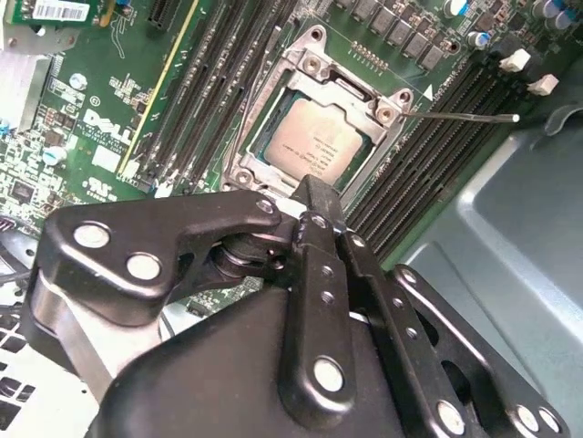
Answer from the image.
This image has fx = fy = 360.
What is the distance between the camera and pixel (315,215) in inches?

5 in

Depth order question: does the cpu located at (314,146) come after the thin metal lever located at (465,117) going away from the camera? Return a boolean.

True

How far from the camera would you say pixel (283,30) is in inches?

7 in

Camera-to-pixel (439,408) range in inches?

3 in

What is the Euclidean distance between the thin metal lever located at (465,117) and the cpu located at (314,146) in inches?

3 in

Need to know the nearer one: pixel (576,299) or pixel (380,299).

Pixel (380,299)

